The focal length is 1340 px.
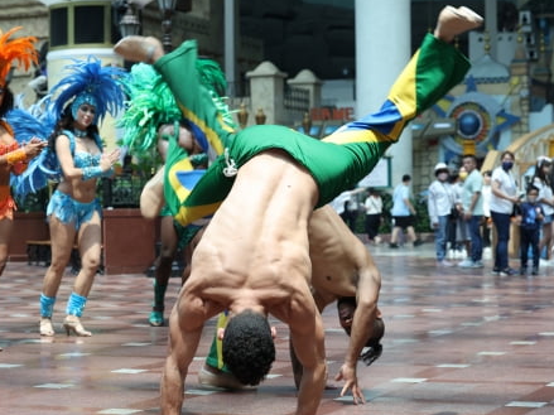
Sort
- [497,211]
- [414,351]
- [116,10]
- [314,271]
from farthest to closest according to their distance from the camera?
[116,10]
[497,211]
[414,351]
[314,271]

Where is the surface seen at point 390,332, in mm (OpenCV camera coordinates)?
(918, 1010, 10833)

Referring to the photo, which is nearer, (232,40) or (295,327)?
(295,327)

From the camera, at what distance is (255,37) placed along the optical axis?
6177cm

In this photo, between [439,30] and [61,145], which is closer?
[439,30]

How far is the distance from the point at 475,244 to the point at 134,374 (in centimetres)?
1312

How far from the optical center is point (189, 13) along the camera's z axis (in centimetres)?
5065

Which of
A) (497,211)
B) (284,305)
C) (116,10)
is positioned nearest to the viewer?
(284,305)

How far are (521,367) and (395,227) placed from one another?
21099 millimetres

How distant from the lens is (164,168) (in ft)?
35.1

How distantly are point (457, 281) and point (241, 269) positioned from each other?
1268 cm

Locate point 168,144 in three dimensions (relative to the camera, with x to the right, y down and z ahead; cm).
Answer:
(-86, -50, 1056)

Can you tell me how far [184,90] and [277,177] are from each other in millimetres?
2066

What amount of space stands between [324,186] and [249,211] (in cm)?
55

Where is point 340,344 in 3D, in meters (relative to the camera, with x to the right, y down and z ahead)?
(0.46, 1.01, 9.80)

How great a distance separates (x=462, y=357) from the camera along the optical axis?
8973 millimetres

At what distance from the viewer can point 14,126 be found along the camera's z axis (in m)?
10.8

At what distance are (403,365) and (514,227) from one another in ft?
49.3

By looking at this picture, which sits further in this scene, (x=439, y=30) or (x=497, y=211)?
(x=497, y=211)

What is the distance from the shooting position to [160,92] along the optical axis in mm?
11211

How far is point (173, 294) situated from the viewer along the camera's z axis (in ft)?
50.8

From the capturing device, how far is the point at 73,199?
35.0 ft

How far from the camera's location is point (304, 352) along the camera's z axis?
5.41 metres
